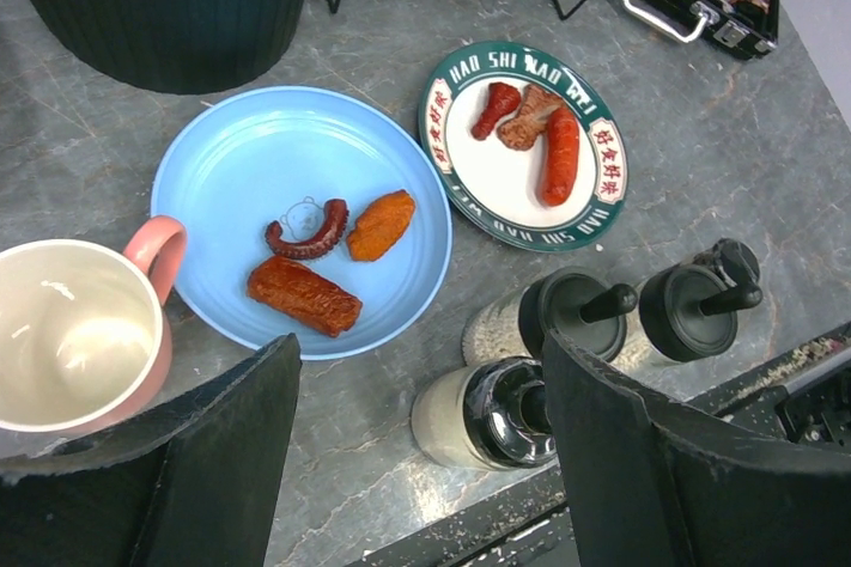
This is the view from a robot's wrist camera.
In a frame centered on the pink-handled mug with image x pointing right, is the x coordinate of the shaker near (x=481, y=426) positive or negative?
Positive.
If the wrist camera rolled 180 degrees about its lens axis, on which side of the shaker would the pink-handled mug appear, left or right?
Right.
